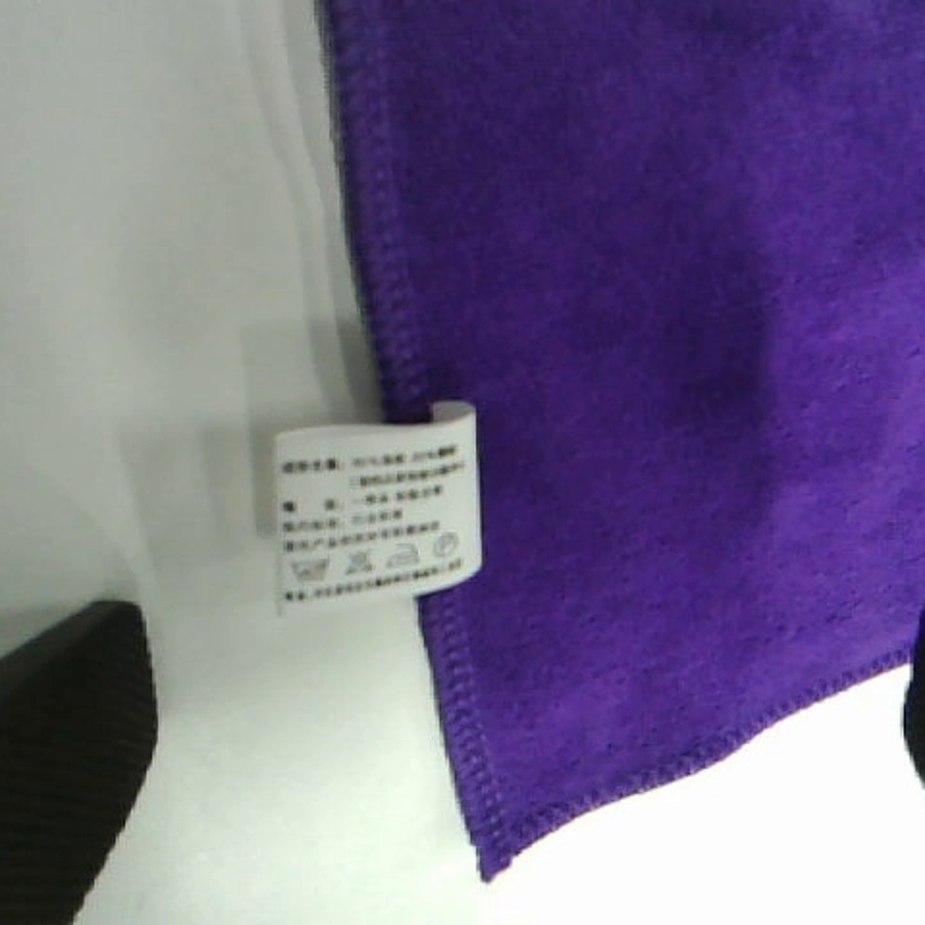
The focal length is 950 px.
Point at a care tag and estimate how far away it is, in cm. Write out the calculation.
Location: (376, 509)
Opposite edges: (276, 514), (479, 496)
Size in the image = √((479 - 276)² + (514 - 496)²) = 204 px
Real size ≈ 2.7 cm
Depth = focal length × real size / size in the image = 950 × 2.7 / 204 = 12.6 cm
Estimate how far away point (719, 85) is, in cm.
13.6
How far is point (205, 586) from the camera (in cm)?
12.3
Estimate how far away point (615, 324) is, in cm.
13.9
